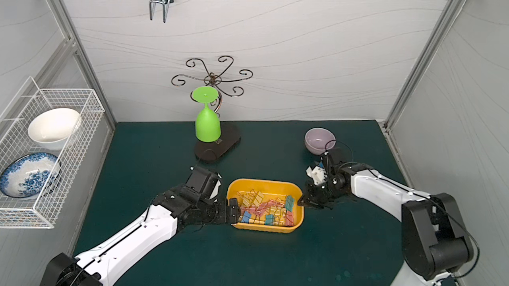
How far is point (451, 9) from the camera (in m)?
0.888
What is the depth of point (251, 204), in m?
0.970
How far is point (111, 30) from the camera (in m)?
0.951
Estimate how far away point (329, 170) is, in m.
0.795
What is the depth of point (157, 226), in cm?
53.7
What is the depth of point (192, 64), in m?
0.961
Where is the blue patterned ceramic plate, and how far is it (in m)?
(34, 174), 0.666 m
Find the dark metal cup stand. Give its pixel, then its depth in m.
(231, 136), 1.183 m
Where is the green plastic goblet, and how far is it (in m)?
(208, 122), 0.914 m
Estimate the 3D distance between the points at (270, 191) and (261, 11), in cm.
58.7
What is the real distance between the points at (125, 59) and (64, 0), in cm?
23.1
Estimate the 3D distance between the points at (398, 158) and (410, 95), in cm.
25.4
